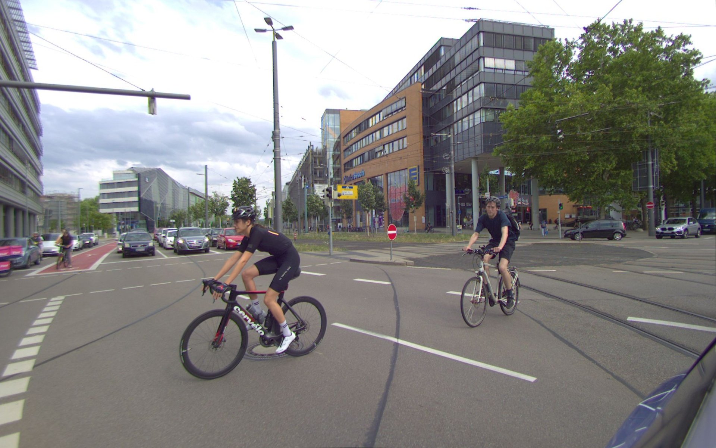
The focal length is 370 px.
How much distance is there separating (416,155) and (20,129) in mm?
50689

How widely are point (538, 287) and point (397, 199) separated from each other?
5645 cm

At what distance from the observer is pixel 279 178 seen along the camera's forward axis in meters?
24.2

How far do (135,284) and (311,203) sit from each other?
3863 cm

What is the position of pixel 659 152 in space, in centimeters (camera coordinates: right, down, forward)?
(2744, -577, 3322)

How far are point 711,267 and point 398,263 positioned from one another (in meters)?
9.39

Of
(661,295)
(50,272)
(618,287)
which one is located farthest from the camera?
(50,272)

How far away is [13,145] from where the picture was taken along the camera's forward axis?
36825 millimetres

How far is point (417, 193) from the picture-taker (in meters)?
49.5

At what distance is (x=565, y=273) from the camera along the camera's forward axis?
10522mm

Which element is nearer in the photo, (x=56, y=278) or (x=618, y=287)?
(x=618, y=287)

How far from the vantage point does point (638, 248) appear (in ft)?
58.3

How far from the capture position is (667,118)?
31.6 m

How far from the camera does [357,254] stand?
1827 centimetres

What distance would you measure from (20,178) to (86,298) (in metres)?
44.0

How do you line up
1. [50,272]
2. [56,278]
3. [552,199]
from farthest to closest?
1. [552,199]
2. [50,272]
3. [56,278]

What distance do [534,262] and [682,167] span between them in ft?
128

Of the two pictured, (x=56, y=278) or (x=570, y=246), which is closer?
(x=56, y=278)

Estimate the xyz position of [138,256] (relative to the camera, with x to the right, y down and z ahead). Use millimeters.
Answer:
(-12440, 2039, 21406)

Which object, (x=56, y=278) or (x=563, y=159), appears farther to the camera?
(x=563, y=159)

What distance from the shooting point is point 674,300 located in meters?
6.87

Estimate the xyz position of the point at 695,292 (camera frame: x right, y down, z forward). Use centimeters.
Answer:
(701, 142, 758)

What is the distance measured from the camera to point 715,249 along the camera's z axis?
53.4 ft
